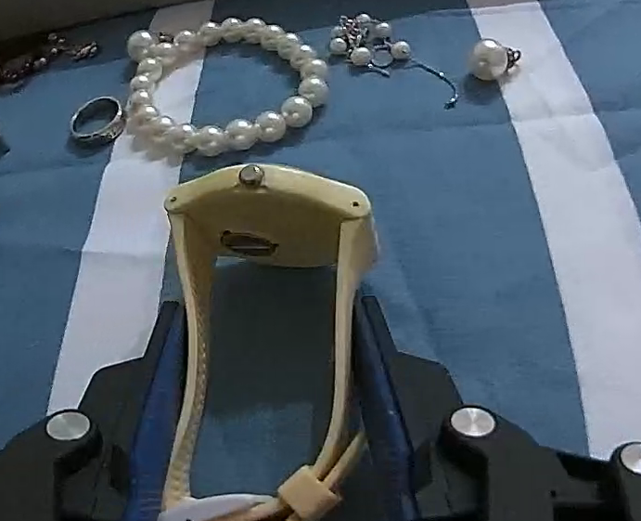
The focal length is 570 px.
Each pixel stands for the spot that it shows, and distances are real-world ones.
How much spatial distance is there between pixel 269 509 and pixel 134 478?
0.035 meters

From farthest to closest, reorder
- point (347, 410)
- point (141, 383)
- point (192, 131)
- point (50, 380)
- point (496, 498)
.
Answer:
1. point (192, 131)
2. point (50, 380)
3. point (347, 410)
4. point (141, 383)
5. point (496, 498)

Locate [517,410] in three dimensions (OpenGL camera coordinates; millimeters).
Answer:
(44, -34, -120)

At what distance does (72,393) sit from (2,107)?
0.471 feet

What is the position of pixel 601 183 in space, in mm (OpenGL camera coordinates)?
(79, 19, -146)

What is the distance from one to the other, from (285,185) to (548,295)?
0.070 m

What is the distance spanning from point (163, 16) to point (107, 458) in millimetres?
206

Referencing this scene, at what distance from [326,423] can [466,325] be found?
0.040m

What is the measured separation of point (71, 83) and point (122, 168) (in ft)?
0.213

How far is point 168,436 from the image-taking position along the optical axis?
0.090m

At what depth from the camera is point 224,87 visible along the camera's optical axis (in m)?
0.192

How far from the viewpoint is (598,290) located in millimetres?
131

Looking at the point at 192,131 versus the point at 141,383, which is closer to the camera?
the point at 141,383

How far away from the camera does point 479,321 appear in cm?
13.3

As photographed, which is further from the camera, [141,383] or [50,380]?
[50,380]

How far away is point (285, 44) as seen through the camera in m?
0.190

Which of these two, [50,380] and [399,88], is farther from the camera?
[399,88]

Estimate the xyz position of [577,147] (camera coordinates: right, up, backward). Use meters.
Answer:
(0.076, 0.031, -0.154)

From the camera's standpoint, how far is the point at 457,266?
0.142 meters

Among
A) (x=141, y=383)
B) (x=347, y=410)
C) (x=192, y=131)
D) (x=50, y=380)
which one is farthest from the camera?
(x=192, y=131)

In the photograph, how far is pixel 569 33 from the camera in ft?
0.593

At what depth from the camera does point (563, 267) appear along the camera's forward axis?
0.136 m

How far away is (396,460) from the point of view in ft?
0.257
